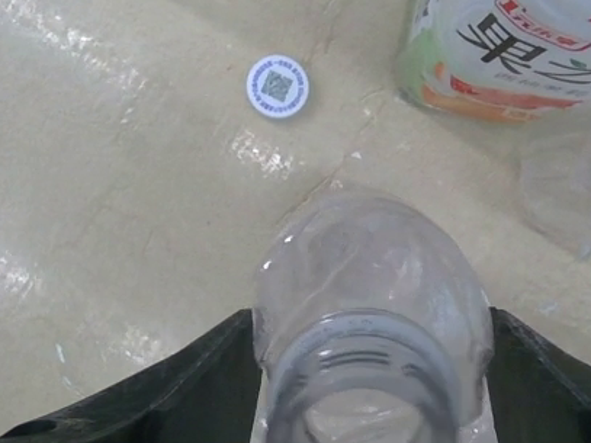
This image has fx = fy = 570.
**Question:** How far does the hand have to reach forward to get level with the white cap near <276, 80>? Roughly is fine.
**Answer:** 6 in

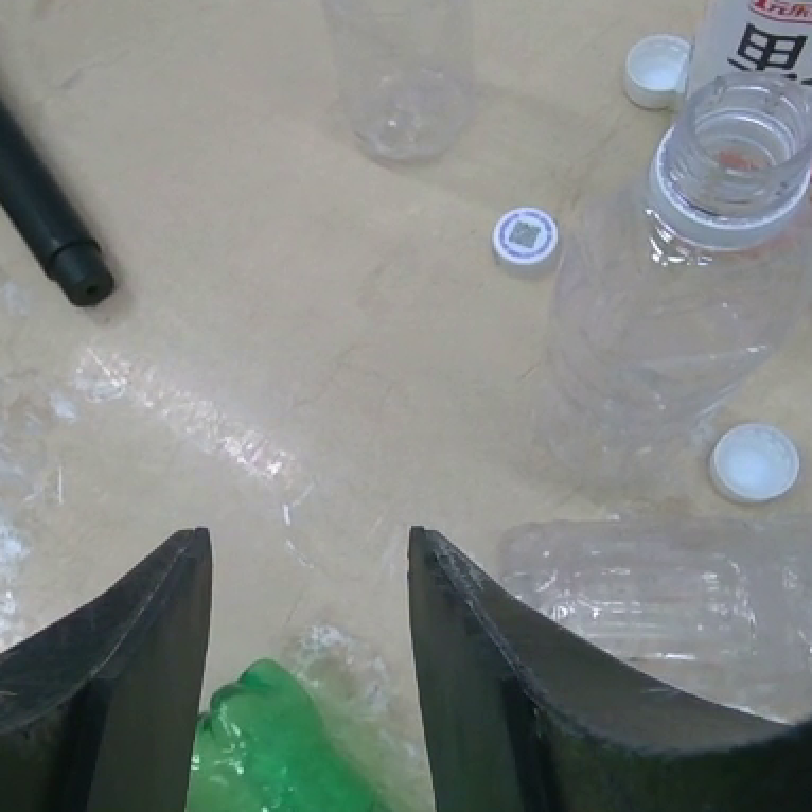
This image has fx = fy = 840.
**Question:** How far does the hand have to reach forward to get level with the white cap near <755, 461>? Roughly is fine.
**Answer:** 5 in

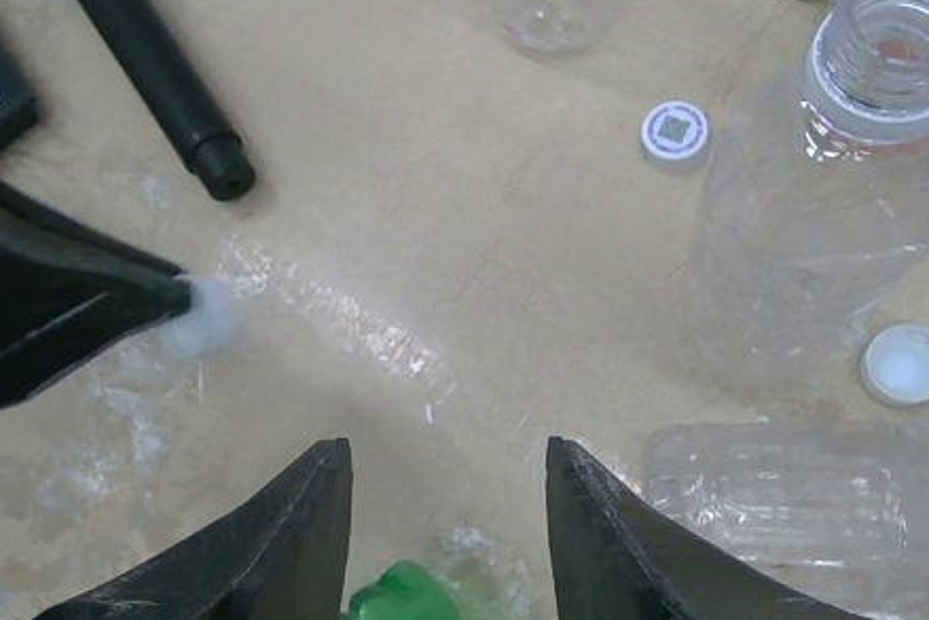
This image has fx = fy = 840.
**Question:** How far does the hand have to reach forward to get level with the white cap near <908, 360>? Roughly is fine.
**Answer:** 5 in

